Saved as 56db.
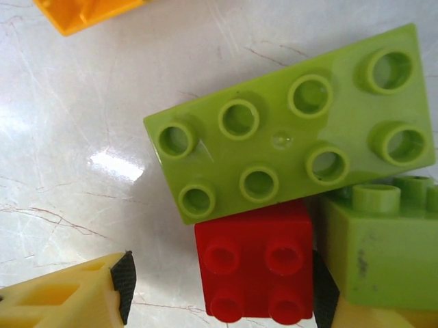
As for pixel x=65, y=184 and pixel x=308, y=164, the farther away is pixel x=65, y=184.
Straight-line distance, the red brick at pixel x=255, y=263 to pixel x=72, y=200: 2.8 in.
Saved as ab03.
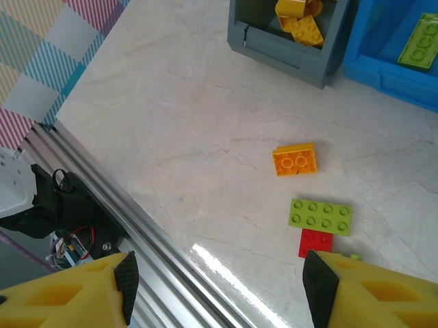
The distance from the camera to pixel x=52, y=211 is 14.7 in.
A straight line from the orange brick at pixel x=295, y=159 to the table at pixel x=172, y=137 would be 8.2 in long.
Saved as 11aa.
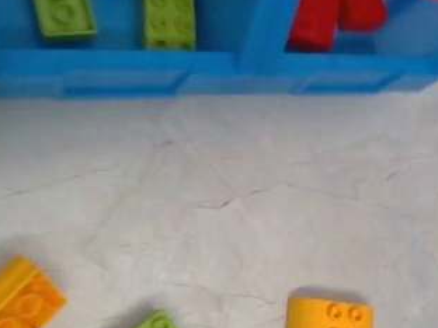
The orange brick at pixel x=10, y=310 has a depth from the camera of 10.9 in.
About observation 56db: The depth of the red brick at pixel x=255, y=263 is 2.9 in.
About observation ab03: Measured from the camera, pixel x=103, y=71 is 22.3 in away.
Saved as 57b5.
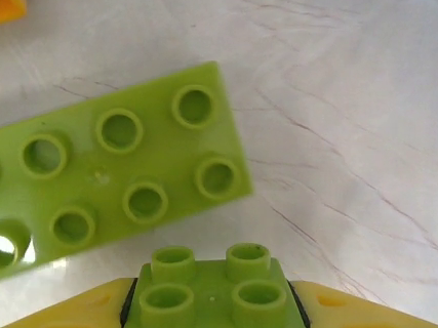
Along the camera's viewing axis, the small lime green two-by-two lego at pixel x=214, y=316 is 2.9 in out.
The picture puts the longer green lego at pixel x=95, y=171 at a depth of 3.4 in.
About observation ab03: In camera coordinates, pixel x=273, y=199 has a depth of 13.4 in.
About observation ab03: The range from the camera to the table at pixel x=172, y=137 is 17.3 in.
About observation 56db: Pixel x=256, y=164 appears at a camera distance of 2.5 in.
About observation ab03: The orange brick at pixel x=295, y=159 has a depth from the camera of 12.4 in.
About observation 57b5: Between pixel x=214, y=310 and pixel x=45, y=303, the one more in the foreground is pixel x=214, y=310.
